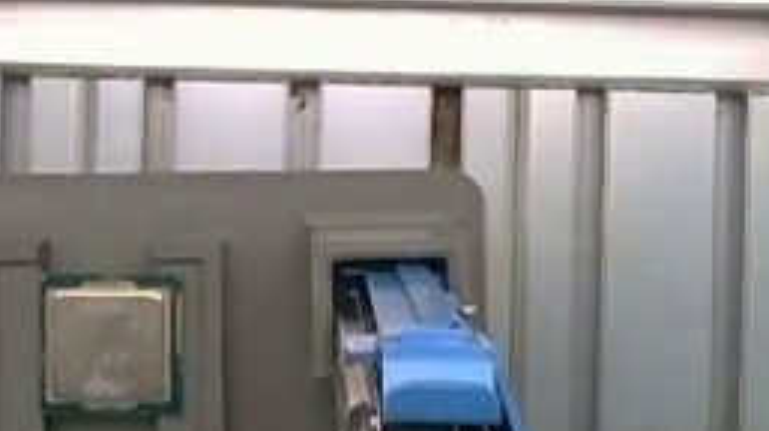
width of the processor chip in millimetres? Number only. 34
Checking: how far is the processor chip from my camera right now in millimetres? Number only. 306
